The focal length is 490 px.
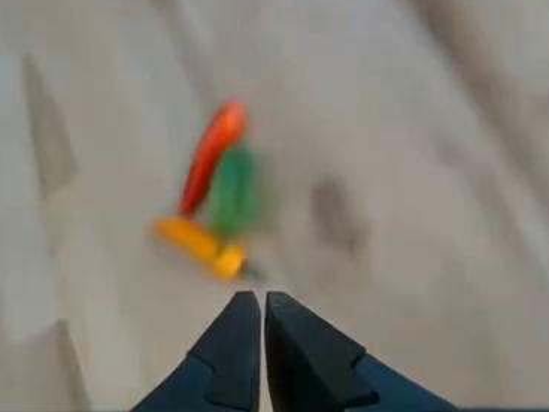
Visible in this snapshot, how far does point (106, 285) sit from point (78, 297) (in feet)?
0.067

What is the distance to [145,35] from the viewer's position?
25.7 centimetres

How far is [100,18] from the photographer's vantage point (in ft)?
0.893

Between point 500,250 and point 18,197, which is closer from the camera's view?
point 500,250

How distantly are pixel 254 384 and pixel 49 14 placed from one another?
30.0cm

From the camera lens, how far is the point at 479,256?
0.181m

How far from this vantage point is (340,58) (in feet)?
0.700

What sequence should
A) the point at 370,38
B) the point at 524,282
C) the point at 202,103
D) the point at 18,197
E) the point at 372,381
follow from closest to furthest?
the point at 372,381, the point at 524,282, the point at 370,38, the point at 202,103, the point at 18,197

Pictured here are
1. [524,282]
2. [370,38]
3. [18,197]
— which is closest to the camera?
[524,282]

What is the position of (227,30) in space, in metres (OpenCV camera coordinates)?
(-0.024, -0.085, 0.238)

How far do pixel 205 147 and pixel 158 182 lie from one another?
0.115 ft

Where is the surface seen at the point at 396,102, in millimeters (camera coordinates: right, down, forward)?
(48, -41, 202)

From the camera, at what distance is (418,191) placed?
0.633ft

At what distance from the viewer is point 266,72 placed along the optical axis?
0.226m

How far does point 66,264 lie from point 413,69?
197 mm

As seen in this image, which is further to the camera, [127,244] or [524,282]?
[127,244]

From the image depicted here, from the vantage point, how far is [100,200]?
251 millimetres

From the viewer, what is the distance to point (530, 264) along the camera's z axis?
0.175 metres

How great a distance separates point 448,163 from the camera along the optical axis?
0.190 m

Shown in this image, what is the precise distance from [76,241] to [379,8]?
0.187 m

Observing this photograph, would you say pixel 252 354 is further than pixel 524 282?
No

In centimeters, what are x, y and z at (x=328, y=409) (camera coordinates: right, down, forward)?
(0.7, 2.7, 6.3)

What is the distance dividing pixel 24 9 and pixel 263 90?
18.8 cm
